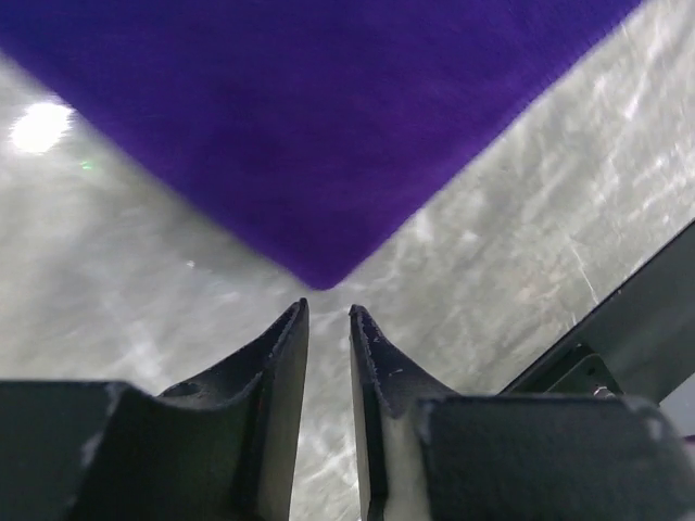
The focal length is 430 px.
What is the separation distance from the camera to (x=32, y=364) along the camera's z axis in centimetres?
16.4

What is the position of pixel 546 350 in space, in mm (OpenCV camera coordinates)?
(120, 52, 253)

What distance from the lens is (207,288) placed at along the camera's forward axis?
6.80 inches

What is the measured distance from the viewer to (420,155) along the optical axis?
0.568ft

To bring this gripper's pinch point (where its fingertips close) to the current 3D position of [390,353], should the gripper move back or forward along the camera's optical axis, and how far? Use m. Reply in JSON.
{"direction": "back", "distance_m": 0.051}

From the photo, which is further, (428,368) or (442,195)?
(428,368)

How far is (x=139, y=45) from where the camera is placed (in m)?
0.131

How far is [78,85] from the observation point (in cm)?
13.1

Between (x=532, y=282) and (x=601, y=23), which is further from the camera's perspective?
(x=532, y=282)

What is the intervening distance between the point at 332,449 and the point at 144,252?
0.484 feet

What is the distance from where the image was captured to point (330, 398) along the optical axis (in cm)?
21.8

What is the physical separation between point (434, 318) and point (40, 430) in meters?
0.197

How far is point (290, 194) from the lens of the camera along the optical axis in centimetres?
16.5

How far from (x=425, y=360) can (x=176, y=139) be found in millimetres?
160

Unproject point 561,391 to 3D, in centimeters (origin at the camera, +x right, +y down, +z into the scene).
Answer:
(12.9, 7.7, 25.2)

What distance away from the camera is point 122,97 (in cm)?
13.5

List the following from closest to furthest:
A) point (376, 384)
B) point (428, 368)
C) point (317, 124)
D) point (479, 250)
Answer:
point (376, 384) → point (317, 124) → point (479, 250) → point (428, 368)

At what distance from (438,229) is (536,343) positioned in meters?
0.108

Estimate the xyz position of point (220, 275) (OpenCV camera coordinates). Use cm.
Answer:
(-5.1, 0.5, 17.2)

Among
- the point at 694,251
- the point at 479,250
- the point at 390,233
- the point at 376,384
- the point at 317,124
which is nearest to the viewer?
the point at 376,384

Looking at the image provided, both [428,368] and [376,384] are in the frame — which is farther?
[428,368]

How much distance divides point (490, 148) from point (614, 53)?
68mm

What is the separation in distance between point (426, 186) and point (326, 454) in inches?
6.11

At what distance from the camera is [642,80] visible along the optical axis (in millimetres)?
194

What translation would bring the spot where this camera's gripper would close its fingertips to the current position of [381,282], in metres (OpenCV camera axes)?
(0.022, -0.009, 0.048)

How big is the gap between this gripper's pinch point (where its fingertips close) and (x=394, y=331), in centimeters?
7.1

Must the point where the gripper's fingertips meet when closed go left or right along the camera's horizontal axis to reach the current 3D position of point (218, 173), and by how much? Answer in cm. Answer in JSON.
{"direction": "left", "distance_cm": 4.0}
